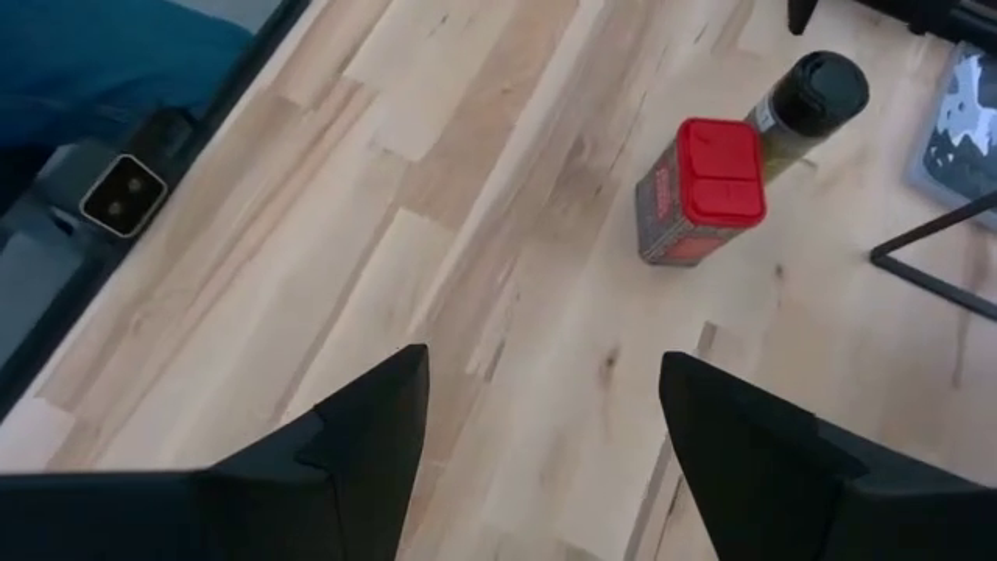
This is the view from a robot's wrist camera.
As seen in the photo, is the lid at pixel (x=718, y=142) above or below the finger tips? Above.
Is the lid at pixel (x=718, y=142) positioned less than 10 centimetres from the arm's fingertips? No.
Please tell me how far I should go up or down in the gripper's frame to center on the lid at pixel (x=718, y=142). 3.1 centimetres up.
